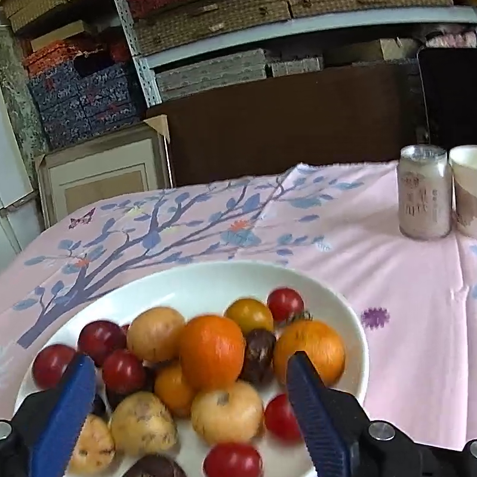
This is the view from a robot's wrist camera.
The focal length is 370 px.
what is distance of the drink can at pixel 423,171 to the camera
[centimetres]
31.1 centimetres from the camera.

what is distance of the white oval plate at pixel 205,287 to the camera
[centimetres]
34.5 centimetres from the camera.

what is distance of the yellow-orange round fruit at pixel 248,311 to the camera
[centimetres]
26.6 centimetres from the camera.

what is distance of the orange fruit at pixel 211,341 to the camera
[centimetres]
20.1 centimetres from the camera.

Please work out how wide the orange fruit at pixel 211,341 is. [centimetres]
That'd be about 3.7 centimetres.

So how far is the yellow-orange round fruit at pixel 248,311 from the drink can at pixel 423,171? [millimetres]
About 237 millimetres.

